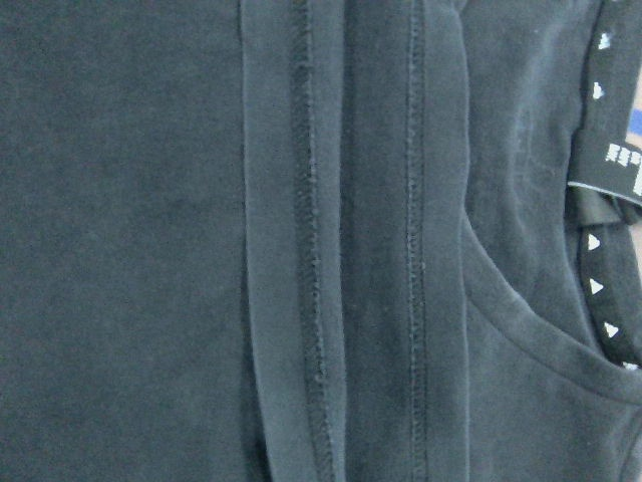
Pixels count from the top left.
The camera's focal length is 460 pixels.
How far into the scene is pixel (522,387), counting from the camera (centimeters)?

approximately 18.2 cm

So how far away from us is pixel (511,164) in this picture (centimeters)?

approximately 17.3 cm

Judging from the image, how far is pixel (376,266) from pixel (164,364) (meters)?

approximately 0.077 m

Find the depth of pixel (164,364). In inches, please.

approximately 5.8 in

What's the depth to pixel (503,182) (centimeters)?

approximately 17.3 cm

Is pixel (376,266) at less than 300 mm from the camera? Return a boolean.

true

